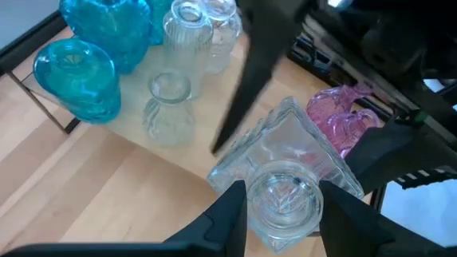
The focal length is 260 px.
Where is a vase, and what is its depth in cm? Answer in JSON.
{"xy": [75, 73], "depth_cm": 24.2}
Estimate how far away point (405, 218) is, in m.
1.571
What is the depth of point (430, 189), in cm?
171.7
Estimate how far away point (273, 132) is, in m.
0.118
